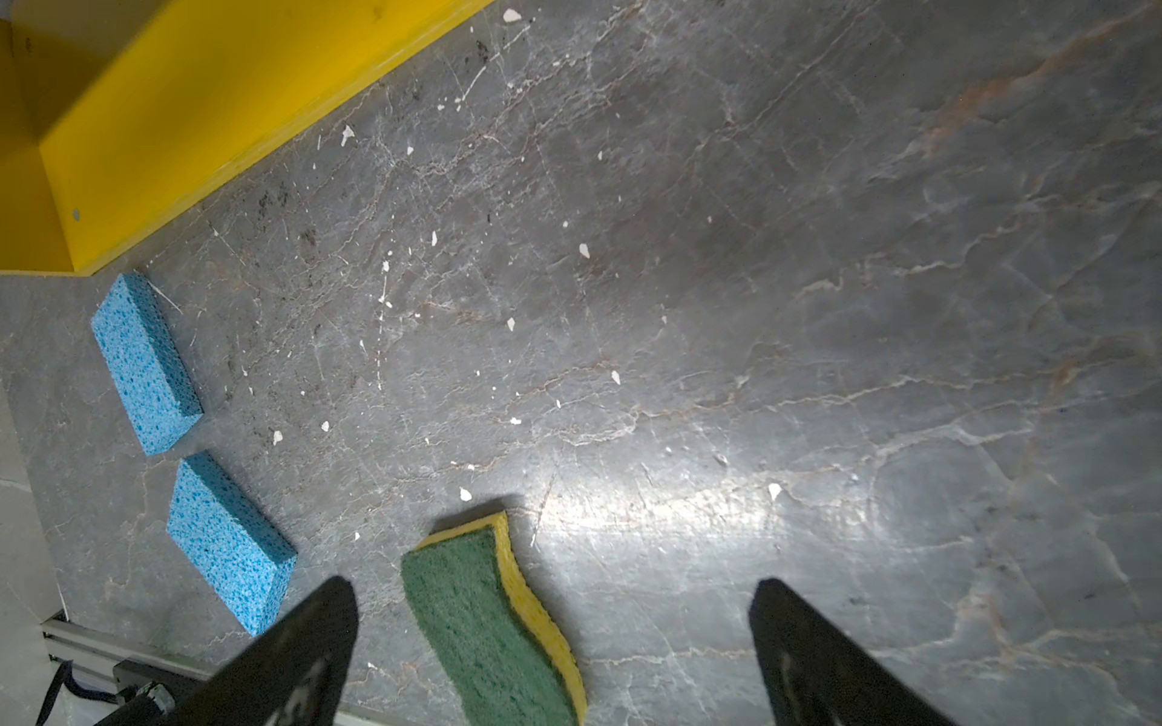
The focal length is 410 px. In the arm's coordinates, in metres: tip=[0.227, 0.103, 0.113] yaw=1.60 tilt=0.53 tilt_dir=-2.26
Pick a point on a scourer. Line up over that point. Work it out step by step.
Scourer: at (494, 636)
Going straight down, the gripper lands at: (640, 450)
Gap right in the picture ≈ -0.068 m
Gap up in the picture ≈ -0.094 m
Picture right, in the arm's axes = (cos(yaw), sin(yaw)) = (cos(1.60), sin(1.60)) = (-0.029, 1.000)
Picture up, in the arm's axes = (-sin(yaw), cos(yaw)) = (-1.000, -0.029)
Move = gap right × picture right + gap up × picture up = -0.068 × (-0.029, 1.000) + (-0.094) × (-1.000, -0.029) = (0.096, -0.065) m
Target = tip + move = (0.227, 0.103) + (0.096, -0.065) = (0.323, 0.038) m
Distance to move = √(0.096² + (-0.065)²) = 0.116 m
Lined up to begin with (within 0.02 m)? 0.116 ≥ 0.02, so no
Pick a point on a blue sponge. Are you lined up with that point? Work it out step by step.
Blue sponge: at (236, 548)
Going straight down, the gripper lands at: (640, 450)
Gap right in the picture ≈ -0.294 m
Gap up in the picture ≈ -0.104 m
Picture right, in the arm's axes = (cos(yaw), sin(yaw)) = (cos(1.60), sin(1.60)) = (-0.029, 1.000)
Picture up, in the arm's axes = (-sin(yaw), cos(yaw)) = (-1.000, -0.029)
Move = gap right × picture right + gap up × picture up = -0.294 × (-0.029, 1.000) + (-0.104) × (-1.000, -0.029) = (0.113, -0.291) m
Target = tip + move = (0.227, 0.103) + (0.113, -0.291) = (0.340, -0.188) m
Distance to move = √(0.113² + (-0.291)²) = 0.312 m
Lined up (within 0.02 m)? 0.312 ≥ 0.02, so no
